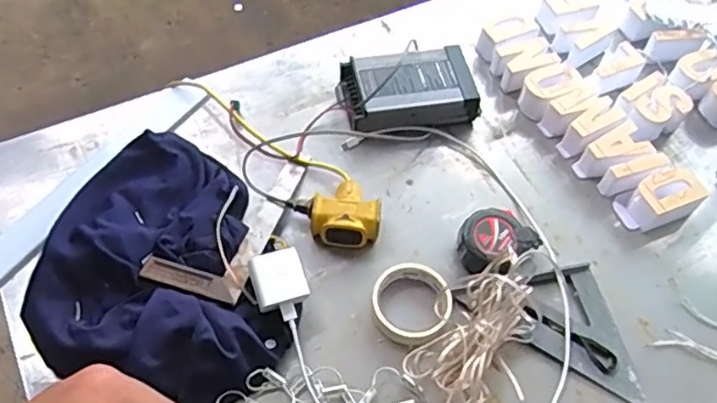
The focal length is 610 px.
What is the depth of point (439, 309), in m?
0.67
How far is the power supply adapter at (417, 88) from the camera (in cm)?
85.9
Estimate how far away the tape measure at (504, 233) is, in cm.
73.2
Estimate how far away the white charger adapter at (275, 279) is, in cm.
66.8
